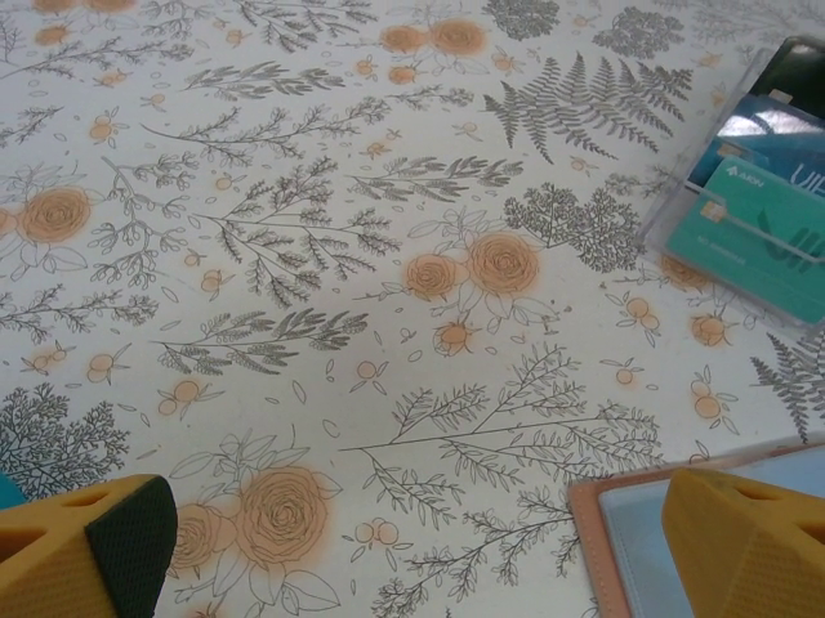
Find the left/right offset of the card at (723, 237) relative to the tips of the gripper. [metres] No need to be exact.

0.17 m right.

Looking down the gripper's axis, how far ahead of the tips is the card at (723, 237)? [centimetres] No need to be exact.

20 cm.

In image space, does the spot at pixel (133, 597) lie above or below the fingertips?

Below.

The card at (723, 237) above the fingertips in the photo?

Yes.

